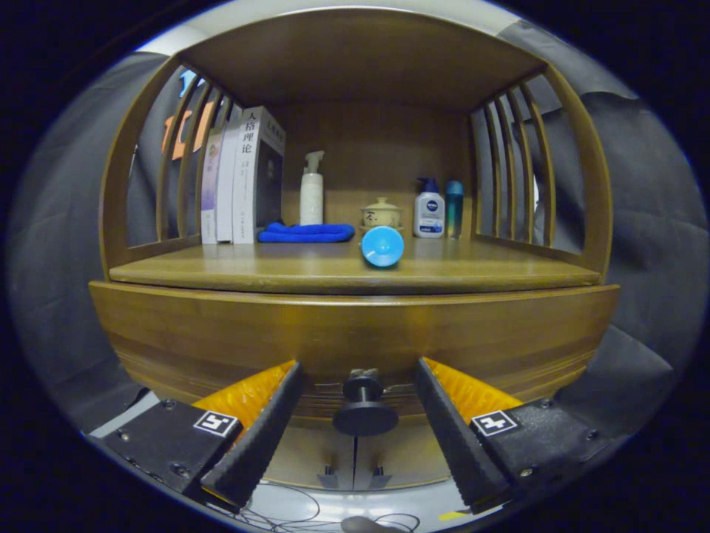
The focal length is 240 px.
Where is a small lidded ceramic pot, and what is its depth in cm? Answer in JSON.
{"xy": [381, 213], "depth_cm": 41.0}
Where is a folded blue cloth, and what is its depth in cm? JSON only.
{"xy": [306, 232], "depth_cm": 35.0}
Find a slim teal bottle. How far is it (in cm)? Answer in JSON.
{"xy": [454, 207], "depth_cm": 47.1}
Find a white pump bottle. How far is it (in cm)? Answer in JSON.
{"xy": [311, 191], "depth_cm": 42.7}
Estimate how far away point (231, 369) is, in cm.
14.1
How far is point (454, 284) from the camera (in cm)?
14.9
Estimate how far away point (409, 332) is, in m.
0.14
